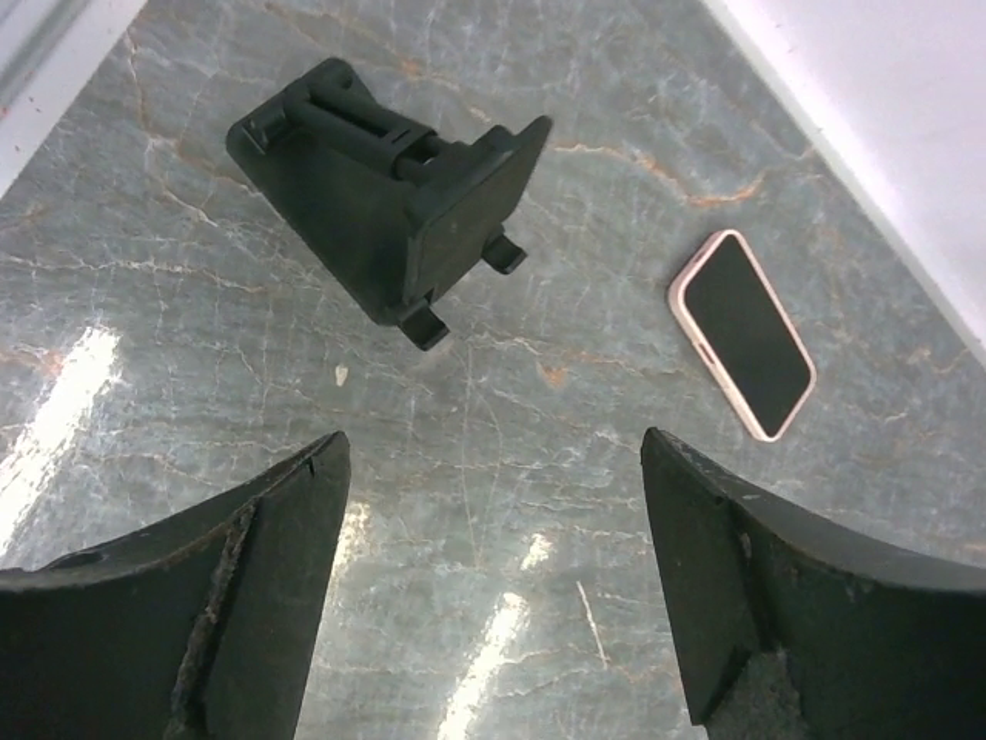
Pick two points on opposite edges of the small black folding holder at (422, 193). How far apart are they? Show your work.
Actual size ≈ 12.5 cm
Opposite edges: (324, 62), (508, 274)
Size in the image = sqrt((508 - 324)^2 + (274 - 62)^2) = 281 px
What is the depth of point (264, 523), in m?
0.097
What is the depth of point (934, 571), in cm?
6.9
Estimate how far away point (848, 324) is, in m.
0.497
